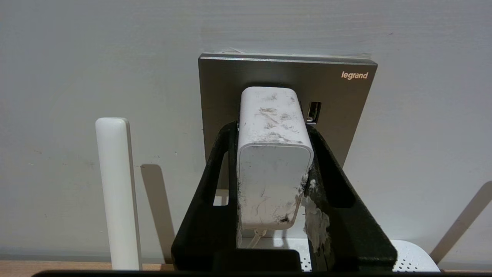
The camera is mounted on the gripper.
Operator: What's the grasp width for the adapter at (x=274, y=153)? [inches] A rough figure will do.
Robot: 1 inch.
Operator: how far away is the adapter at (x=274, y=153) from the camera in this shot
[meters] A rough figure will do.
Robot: 0.10 meters.
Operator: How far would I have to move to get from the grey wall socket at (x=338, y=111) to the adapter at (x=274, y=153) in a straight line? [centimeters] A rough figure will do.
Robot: 6 centimeters.
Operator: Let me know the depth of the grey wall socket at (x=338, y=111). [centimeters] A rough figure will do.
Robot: 14 centimeters.
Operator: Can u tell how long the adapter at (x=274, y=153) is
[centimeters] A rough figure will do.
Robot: 7 centimeters.
